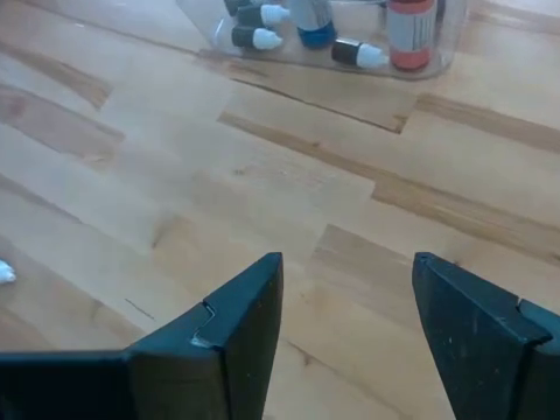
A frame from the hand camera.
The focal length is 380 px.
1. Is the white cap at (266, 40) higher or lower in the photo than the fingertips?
The white cap at (266, 40) is higher in the photo.
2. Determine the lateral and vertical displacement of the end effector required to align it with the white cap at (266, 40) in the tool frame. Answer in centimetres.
Move the gripper 6.1 centimetres to the left and 7.8 centimetres up.
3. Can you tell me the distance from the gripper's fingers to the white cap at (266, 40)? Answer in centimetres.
Something like 30.4 centimetres.
